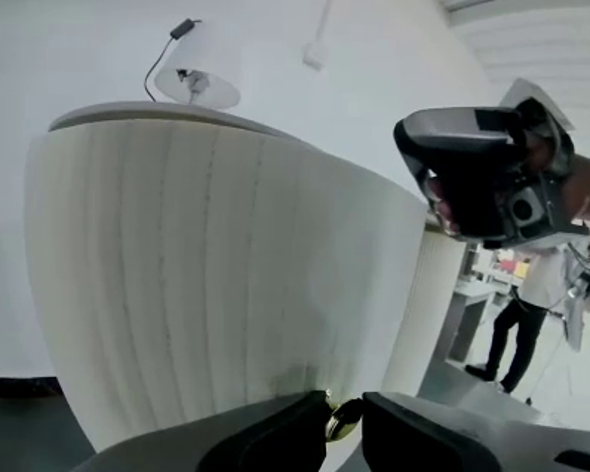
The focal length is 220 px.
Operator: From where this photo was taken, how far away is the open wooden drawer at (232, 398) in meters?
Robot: open wooden drawer not found
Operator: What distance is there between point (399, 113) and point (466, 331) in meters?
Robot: ~1.722 m
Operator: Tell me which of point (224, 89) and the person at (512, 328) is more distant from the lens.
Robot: the person at (512, 328)
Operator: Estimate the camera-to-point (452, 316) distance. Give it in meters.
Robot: ~1.132 m
